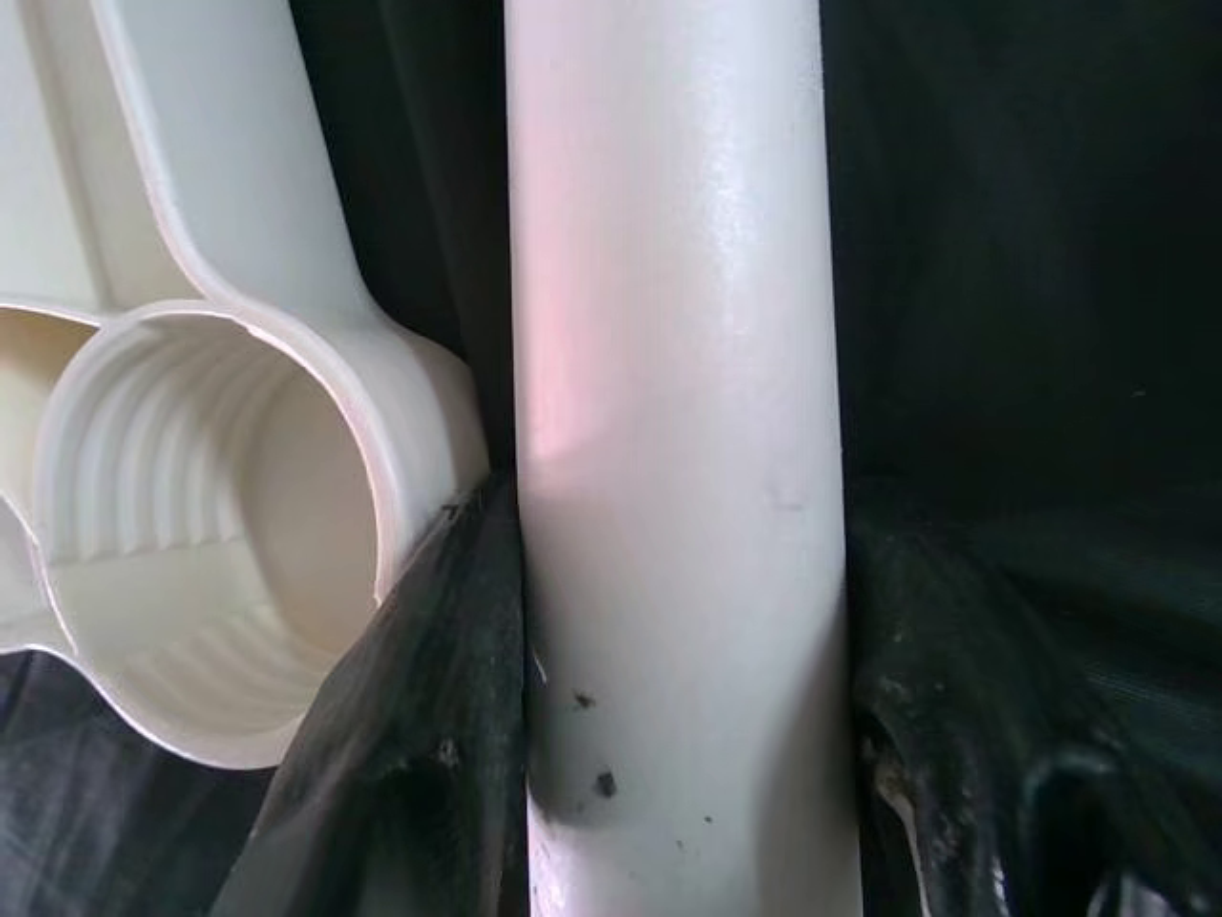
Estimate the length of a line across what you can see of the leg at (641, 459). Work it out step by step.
Real size ≈ 3.4 cm
Opposite edges: (519, 463), (841, 453)
Apparent size = √((841 - 519)² + (463 - 453)²) = 322 px
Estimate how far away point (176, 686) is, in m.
0.100
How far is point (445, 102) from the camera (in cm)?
9.5
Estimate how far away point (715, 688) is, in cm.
7.2
